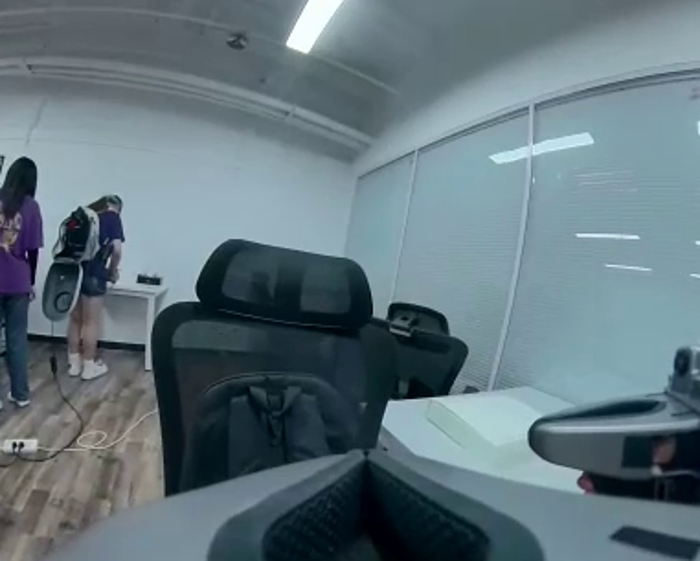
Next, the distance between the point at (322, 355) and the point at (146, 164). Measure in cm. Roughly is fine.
Straight line: 318 cm.
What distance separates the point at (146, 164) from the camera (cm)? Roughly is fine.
I'd say 250 cm.
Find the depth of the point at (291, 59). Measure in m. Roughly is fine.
Around 2.59 m.
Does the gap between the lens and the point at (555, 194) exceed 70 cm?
yes
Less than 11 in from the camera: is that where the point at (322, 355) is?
no
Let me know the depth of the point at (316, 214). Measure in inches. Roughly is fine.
132 in from the camera.
